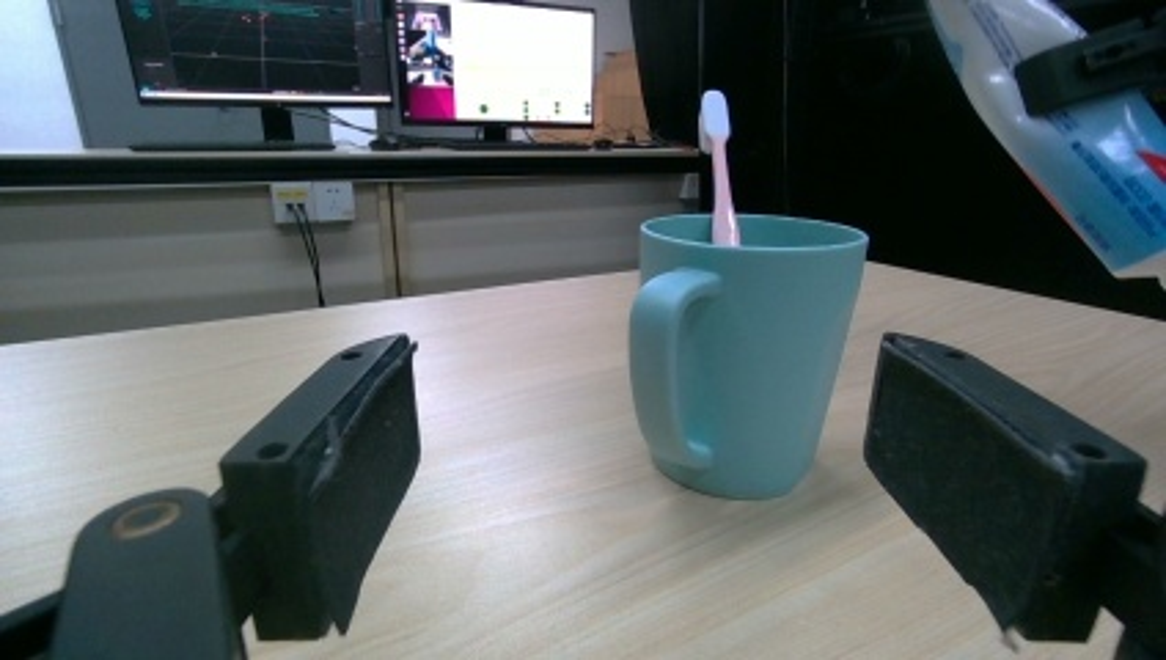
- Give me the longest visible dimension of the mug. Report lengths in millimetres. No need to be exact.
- 125 millimeters.
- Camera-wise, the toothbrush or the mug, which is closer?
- The mug.
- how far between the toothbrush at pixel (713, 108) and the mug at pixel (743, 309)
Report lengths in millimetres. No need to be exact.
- 130 millimeters.
